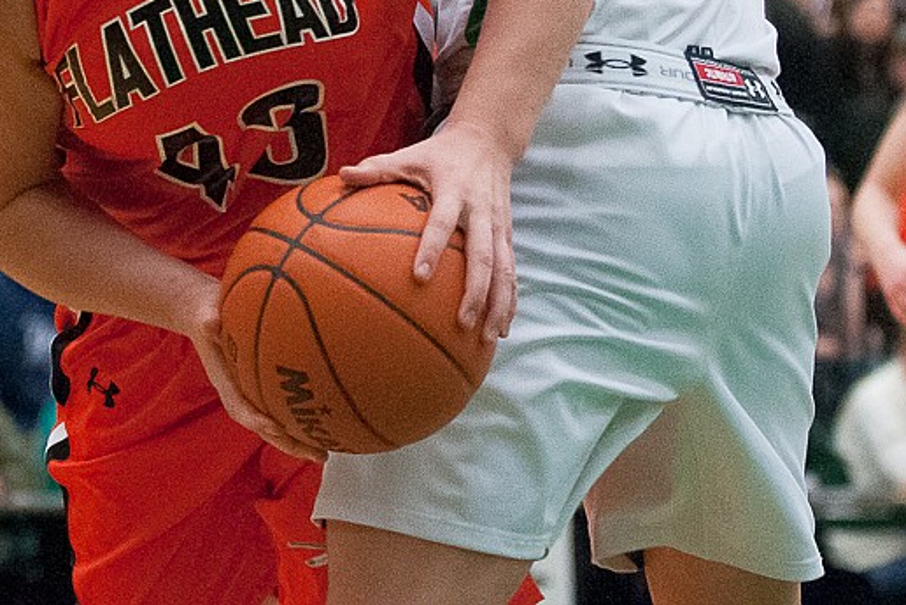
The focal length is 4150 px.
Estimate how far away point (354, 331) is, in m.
4.401
